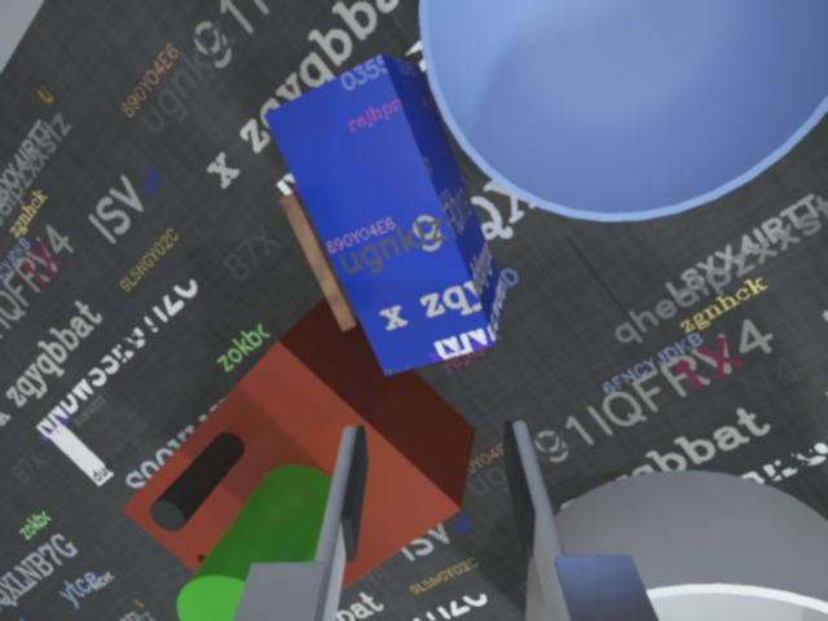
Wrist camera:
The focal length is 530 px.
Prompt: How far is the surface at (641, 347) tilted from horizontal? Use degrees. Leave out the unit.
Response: 0

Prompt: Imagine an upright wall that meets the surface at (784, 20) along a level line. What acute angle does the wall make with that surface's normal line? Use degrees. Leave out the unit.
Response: 45

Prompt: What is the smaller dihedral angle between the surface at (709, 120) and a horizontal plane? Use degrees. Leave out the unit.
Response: 42

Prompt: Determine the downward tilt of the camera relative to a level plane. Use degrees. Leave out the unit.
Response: 65

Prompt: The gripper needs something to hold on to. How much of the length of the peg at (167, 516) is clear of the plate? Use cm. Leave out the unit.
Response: 4.7

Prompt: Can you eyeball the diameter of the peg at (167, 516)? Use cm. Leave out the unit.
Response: 1.5

